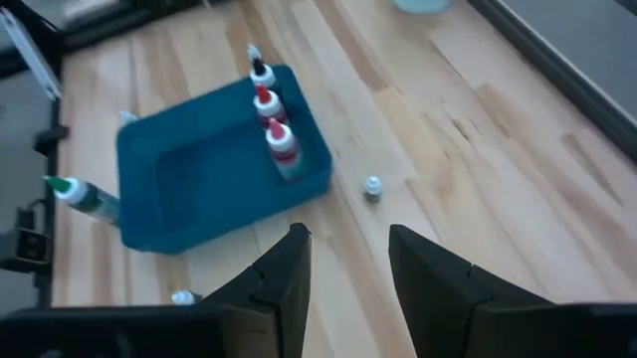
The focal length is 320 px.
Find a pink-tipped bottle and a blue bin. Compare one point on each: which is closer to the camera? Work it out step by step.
Pink-tipped bottle: at (284, 147), depth ~ 35.0 cm
Blue bin: at (202, 184), depth ~ 45.4 cm
Depths: 35.0 < 45.4
Answer: pink-tipped bottle
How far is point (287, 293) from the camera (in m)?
0.07
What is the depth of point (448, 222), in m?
0.38
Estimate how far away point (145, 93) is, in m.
0.56
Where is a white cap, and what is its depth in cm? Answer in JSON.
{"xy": [372, 184], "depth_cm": 36.9}
